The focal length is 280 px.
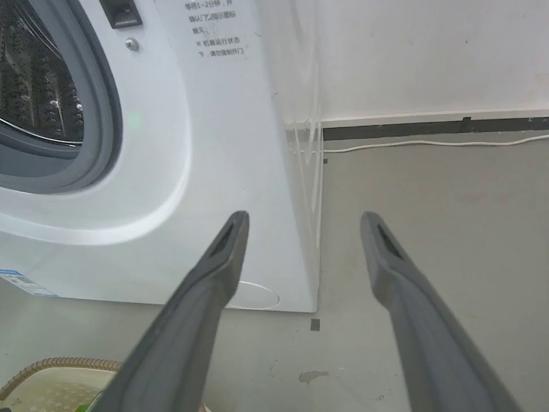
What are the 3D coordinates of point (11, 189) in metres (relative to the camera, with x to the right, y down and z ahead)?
(-0.323, -0.021, 0.359)

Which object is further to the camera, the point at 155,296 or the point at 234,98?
the point at 155,296

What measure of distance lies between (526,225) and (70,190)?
77.8 cm

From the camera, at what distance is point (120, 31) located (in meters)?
0.197

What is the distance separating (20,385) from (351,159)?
2.487ft

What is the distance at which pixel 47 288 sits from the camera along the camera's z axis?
0.565 meters

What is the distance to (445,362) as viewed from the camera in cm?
5.8

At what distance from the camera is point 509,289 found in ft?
1.497

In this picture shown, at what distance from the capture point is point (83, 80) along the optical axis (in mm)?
227

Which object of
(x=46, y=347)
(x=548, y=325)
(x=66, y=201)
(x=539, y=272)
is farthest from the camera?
(x=46, y=347)

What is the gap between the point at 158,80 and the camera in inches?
8.63

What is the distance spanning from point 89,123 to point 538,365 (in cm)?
65.3

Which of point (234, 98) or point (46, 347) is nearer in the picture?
point (234, 98)

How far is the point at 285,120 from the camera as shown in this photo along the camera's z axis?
8.63 inches

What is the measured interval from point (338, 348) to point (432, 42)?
0.671 metres

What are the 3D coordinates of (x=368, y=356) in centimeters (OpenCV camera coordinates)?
(15.1, 24.3, 44.1)

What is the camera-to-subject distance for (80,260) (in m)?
0.438
